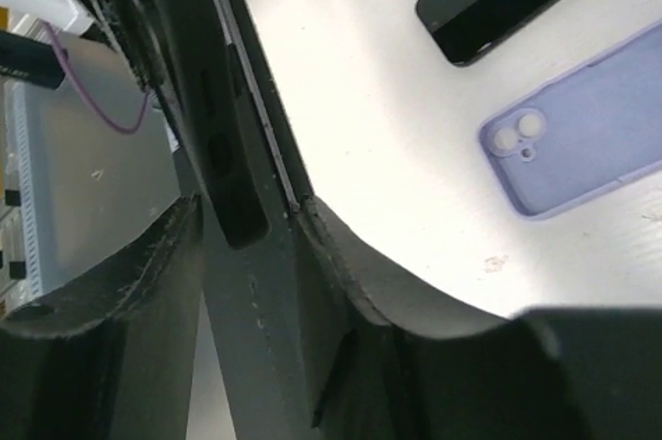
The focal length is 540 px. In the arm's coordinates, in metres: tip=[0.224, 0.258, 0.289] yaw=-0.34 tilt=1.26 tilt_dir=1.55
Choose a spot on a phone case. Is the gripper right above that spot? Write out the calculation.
Phone case: at (616, 119)
Where the gripper would land: (546, 250)
Error right in the picture ≈ 0.049 m
Error up in the picture ≈ 0.076 m
Picture right, in the arm's axes = (cos(yaw), sin(yaw)) = (cos(-0.34), sin(-0.34)) = (0.943, -0.333)
Picture up, in the arm's axes = (-sin(yaw), cos(yaw)) = (0.333, 0.943)
Move = error right × picture right + error up × picture up = 0.049 × (0.943, -0.333) + 0.076 × (0.333, 0.943) = (0.072, 0.055) m
New position = tip + move = (0.224, 0.258) + (0.072, 0.055) = (0.296, 0.313) m
Distance to move = √(0.072² + 0.055²) = 0.091 m
Lined up (within 0.02 m)? 0.091 ≥ 0.02, so no
